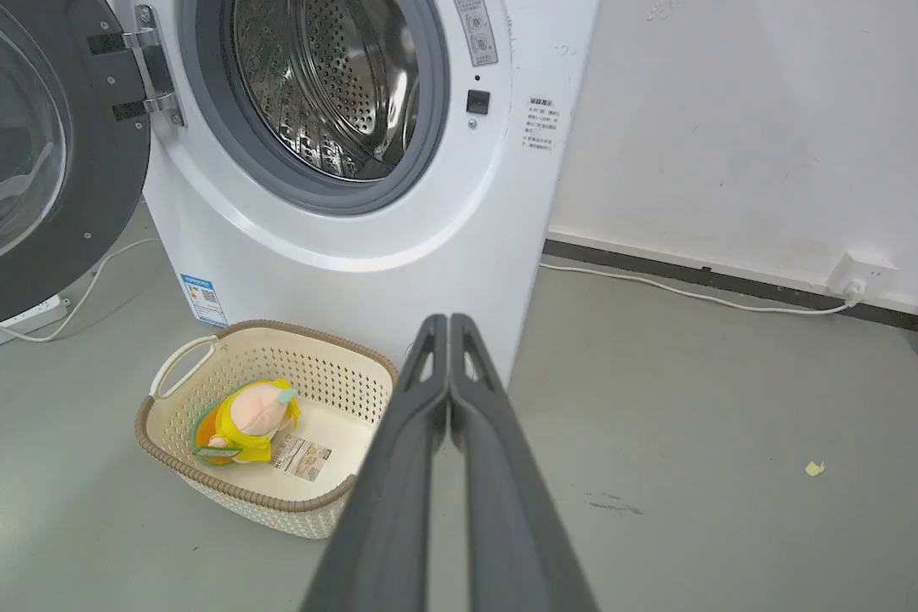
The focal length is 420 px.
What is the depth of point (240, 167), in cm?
57.3
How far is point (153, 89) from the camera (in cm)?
51.9
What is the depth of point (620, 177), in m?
0.92
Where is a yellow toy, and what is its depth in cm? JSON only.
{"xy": [238, 427], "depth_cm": 52.1}
